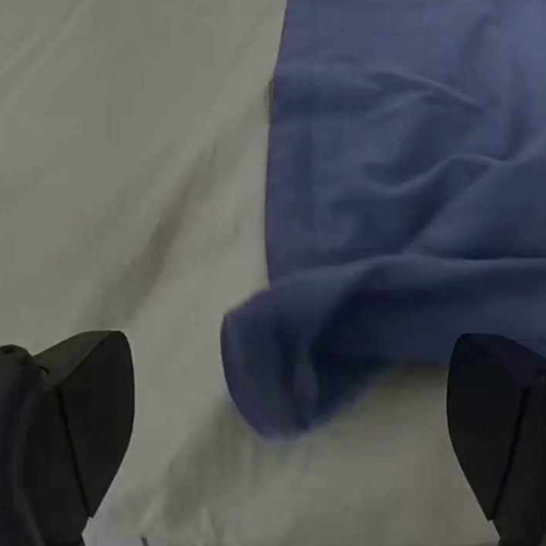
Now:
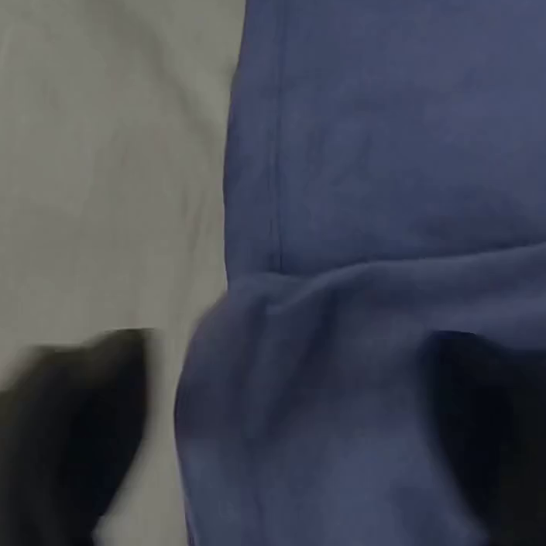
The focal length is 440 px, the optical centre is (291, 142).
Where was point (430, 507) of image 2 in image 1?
[391, 42]
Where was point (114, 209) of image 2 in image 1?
out of view
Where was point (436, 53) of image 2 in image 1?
out of view
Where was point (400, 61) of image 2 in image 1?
out of view
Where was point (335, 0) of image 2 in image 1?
out of view
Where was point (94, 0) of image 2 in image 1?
out of view
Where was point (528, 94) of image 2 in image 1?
out of view
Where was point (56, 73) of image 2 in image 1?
out of view
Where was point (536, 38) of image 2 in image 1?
out of view
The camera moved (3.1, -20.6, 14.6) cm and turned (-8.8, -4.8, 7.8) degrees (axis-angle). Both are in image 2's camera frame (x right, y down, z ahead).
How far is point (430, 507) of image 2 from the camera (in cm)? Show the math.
In image 1: (391, 42)
Lens distortion: too large to triangulate
Depth by eye ≈ 8.9 cm
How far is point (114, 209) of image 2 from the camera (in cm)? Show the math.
In image 1: out of view, so can't triangulate
Depth by eye ≈ 15.6 cm
